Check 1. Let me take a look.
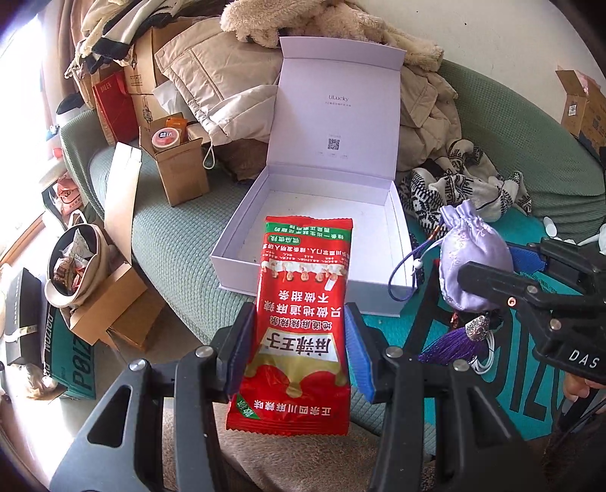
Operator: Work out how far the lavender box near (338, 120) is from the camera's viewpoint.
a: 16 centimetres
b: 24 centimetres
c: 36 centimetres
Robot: c: 36 centimetres
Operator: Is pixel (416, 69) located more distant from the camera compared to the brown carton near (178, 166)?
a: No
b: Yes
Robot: b: Yes
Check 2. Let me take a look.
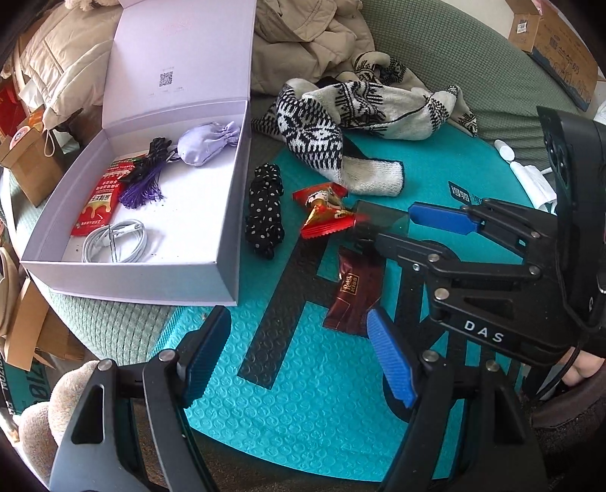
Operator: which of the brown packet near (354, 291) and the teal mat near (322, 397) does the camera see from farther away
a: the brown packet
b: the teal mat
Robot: a: the brown packet
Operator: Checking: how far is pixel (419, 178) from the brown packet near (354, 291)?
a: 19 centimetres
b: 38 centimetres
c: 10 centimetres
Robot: a: 19 centimetres
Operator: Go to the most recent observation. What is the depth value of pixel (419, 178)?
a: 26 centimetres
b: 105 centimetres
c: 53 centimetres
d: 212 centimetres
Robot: a: 26 centimetres
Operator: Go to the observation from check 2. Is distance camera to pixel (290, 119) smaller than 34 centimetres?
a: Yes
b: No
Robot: a: Yes
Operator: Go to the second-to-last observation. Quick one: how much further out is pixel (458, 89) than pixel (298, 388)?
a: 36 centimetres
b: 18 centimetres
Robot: a: 36 centimetres
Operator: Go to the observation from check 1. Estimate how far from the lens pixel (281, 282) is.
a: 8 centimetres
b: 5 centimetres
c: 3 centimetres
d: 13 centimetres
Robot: d: 13 centimetres
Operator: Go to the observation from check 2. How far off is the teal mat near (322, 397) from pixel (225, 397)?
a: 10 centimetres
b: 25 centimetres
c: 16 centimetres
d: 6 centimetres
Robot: d: 6 centimetres
